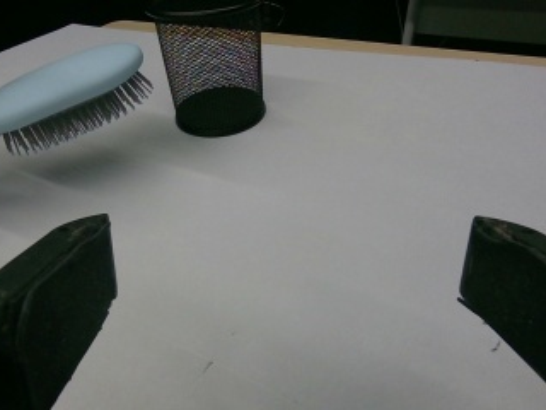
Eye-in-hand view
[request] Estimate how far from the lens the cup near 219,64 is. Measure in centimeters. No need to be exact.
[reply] 27 centimeters
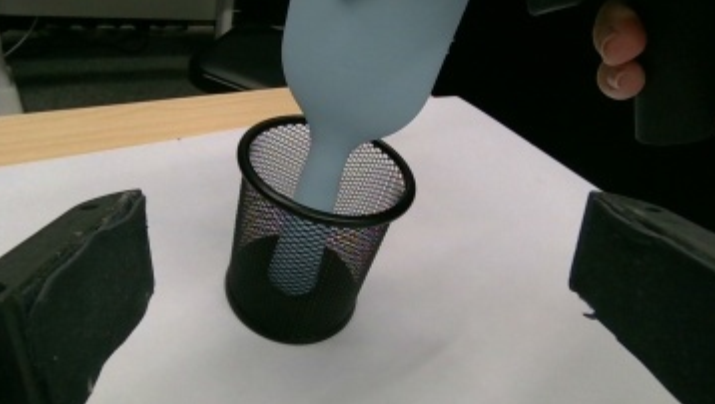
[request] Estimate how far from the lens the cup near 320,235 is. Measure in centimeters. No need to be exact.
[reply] 19 centimeters
